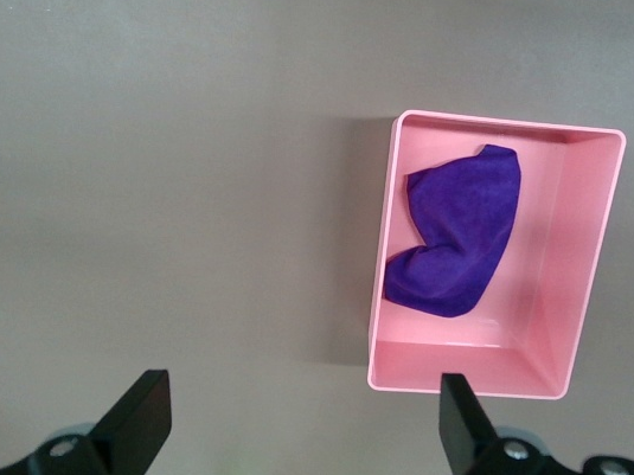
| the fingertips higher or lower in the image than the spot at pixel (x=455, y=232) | lower |
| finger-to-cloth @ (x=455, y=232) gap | 41.1 centimetres |
